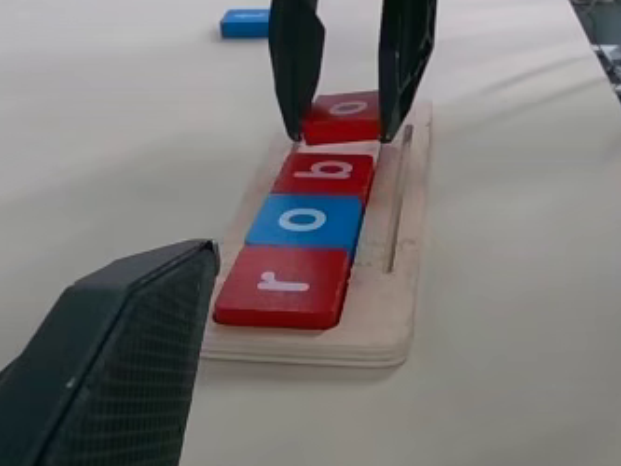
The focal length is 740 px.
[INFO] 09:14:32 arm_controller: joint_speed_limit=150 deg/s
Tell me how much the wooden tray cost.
I can't tell from the photo what the wooden tray cost.
Which is closest to the camera between point x=582, y=54 and point x=500, y=109?
Point x=500, y=109 is closer.
The blue block at x=245, y=23 is how far from the camera?
Depth: 40.5 cm.
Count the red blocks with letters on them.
There are three red blocks with letters on them.
What's the camera depth reading for point x=489, y=168?
Roughly 26.5 cm from the viewpoint.
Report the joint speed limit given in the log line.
The joint speed limit is 150 deg/s.
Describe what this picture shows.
A black gripper holds a red lettered block over a wooden tray where other red and blue lettered blocks are lined up, on a pale tabletop.
